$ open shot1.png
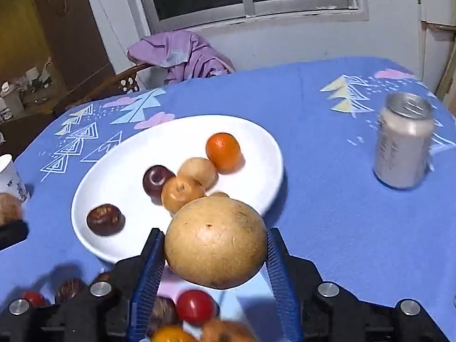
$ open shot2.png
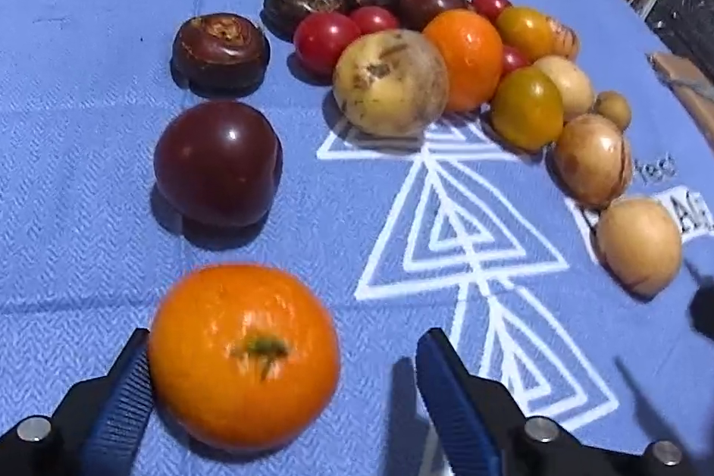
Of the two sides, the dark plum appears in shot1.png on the left.
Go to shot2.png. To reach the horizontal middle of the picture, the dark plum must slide right.
